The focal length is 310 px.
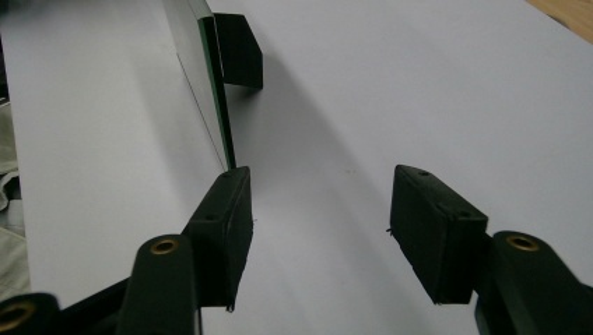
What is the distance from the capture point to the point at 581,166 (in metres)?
0.226

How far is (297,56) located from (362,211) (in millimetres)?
167

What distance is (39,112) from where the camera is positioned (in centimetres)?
30.1

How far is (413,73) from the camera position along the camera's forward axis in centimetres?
27.7

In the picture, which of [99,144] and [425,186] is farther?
[99,144]

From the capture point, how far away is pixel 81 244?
235 millimetres

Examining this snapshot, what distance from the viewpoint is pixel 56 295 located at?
0.720ft

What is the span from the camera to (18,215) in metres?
0.283

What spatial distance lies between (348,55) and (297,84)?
2.36 inches

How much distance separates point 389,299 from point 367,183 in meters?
0.083

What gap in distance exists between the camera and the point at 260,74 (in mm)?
274

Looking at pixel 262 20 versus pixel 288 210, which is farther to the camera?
pixel 262 20

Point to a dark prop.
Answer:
[239, 49]

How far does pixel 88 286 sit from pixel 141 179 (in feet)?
0.287

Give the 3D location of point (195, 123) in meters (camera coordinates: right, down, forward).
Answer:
(-0.091, -0.040, 0.275)

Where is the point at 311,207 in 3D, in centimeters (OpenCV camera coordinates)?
(1.1, 3.0, 23.1)

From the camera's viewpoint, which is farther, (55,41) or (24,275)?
(55,41)

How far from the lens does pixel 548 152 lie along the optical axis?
23.3 centimetres
